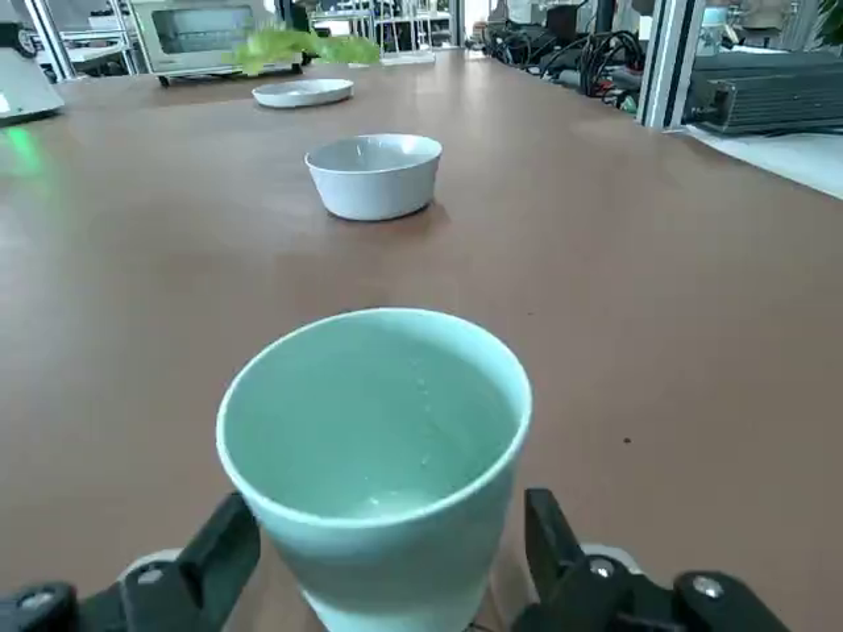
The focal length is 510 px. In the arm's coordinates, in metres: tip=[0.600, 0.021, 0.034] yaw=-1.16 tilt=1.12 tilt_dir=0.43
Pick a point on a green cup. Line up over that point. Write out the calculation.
Green cup: at (376, 449)
Going straight down, the gripper lands at: (397, 519)
Gap right in the picture ≈ -0.007 m
Gap up in the picture ≈ 0.019 m
Picture right, in the arm's axes = (cos(yaw), sin(yaw)) = (cos(-1.16), sin(-1.16)) = (0.399, -0.917)
Picture up, in the arm's axes = (-sin(yaw), cos(yaw)) = (0.917, 0.399)
Move = gap right · picture right + gap up · picture up = -0.007 · (0.399, -0.917) + 0.019 · (0.917, 0.399) = (0.015, 0.014) m
Goal = tip + move = (0.600, 0.021) + (0.015, 0.014) = (0.615, 0.035) m
Distance to move = √(0.015² + 0.014²) = 0.021 m
Lined up before moving (within 0.02 m)? 0.021 ≥ 0.02, so no
